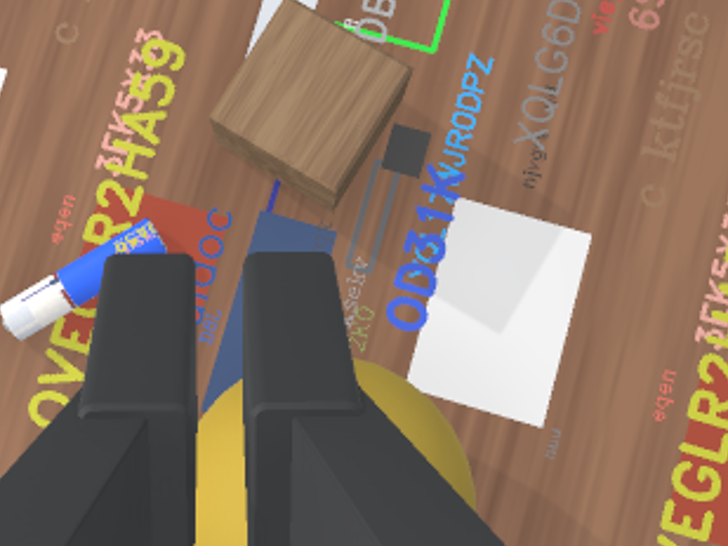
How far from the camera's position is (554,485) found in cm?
32.3

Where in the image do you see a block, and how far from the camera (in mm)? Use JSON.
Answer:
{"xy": [309, 102], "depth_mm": 292}

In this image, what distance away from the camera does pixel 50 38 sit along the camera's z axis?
1.069 feet

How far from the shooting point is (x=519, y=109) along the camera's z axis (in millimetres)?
331

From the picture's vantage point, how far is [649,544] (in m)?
0.32

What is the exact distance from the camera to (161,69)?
12.86 inches

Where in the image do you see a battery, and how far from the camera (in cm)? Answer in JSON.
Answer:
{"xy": [74, 283], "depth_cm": 31.0}
